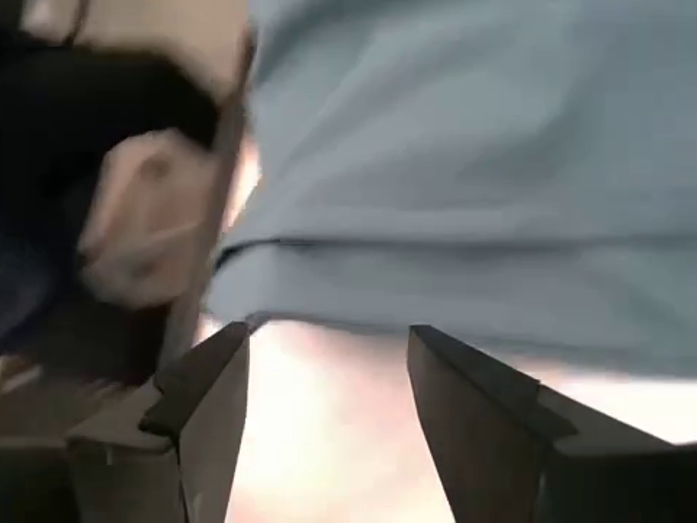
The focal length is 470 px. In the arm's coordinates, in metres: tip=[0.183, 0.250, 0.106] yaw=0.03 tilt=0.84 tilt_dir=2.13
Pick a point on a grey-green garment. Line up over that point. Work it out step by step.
Grey-green garment: at (581, 154)
Going straight down, the gripper lands at: (433, 381)
Error right in the image ≈ 0.069 m
Error up in the image ≈ 0.083 m
Image right, in the arm's axes = (cos(yaw), sin(yaw)) = (cos(0.03), sin(0.03)) = (1.000, 0.030)
Image up, in the arm's axes = (-sin(yaw), cos(yaw)) = (-0.030, 1.000)
Move = error right × image right + error up × image up = 0.069 × (1.000, 0.030) + 0.083 × (-0.030, 1.000) = (0.067, 0.085) m
Target = tip + move = (0.183, 0.250) + (0.067, 0.085) = (0.250, 0.335) m
Distance to move = √(0.067² + 0.085²) = 0.108 m
Lined up to begin with (within 0.02 m)? 0.108 ≥ 0.02, so no
